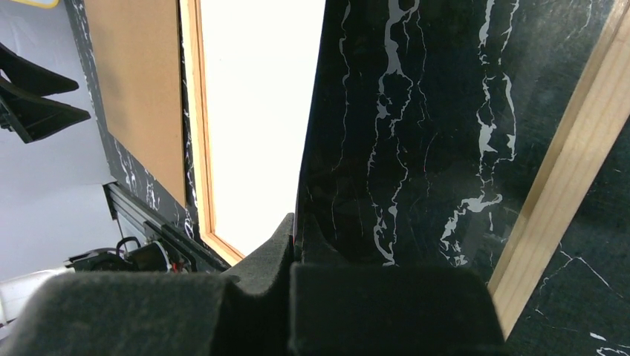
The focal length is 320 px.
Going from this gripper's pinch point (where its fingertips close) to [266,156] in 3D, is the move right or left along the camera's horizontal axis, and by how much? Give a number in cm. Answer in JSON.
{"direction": "left", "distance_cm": 3.9}

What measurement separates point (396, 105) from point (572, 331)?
15.7cm

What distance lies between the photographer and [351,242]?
0.864 ft

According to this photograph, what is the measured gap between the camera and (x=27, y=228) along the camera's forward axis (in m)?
0.693

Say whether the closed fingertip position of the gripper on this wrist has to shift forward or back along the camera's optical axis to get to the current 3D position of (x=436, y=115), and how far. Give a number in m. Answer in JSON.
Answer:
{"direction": "forward", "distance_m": 0.037}

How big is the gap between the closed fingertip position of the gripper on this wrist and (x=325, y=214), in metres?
0.128

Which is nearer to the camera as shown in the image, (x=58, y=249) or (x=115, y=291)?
(x=115, y=291)

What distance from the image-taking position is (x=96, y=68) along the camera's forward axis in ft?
1.903

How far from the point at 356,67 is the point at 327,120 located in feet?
0.152

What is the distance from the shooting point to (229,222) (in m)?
0.391

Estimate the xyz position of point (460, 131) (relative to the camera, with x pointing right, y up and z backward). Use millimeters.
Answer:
(81, 28, -180)

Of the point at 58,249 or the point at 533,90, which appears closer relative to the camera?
the point at 533,90

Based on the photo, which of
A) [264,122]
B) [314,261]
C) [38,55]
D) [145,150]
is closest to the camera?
[314,261]

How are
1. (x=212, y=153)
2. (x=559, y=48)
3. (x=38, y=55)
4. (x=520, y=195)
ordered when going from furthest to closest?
1. (x=38, y=55)
2. (x=212, y=153)
3. (x=520, y=195)
4. (x=559, y=48)

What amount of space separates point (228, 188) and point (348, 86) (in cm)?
20.5

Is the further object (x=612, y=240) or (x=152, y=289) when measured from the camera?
(x=612, y=240)

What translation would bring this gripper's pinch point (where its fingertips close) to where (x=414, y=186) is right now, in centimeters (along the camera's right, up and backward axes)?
(7.2, 1.4, -6.0)

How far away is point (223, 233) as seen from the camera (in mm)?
413

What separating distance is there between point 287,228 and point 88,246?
0.880 meters

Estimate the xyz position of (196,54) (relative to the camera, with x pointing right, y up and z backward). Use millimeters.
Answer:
(-119, 127, -319)

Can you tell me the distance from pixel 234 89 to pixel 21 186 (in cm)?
65.5

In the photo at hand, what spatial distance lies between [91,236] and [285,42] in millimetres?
795

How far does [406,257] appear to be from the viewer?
230 millimetres

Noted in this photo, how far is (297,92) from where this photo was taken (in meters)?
0.256

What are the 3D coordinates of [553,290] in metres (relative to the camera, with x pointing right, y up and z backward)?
(0.127, -0.058, -0.170)

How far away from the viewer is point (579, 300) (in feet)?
0.536

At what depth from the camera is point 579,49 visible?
13.6cm
